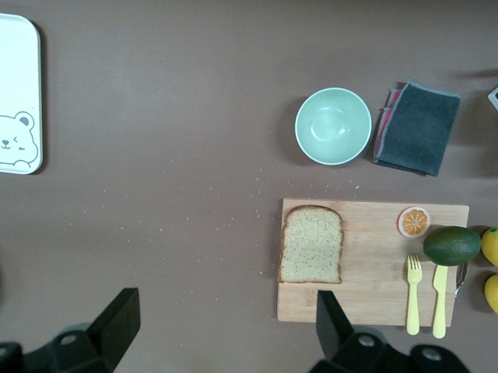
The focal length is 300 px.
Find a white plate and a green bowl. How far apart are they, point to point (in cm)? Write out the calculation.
White plate: pixel (21, 151), depth ≈ 54.0 cm
Green bowl: pixel (332, 120), depth ≈ 50.5 cm
Gap in the image plane ≈ 55.5 cm
Depth gap = 54.0 - 50.5 = 3.5 cm
Distance = sqrt(gap in the image plane^2 + depth gap^2) = sqrt(55.5^2 + 3.5^2) = 55.6 cm
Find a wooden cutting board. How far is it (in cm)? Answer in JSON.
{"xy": [372, 291], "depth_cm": 55.6}
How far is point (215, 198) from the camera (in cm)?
54.9
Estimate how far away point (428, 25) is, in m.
0.492
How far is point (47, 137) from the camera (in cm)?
53.8
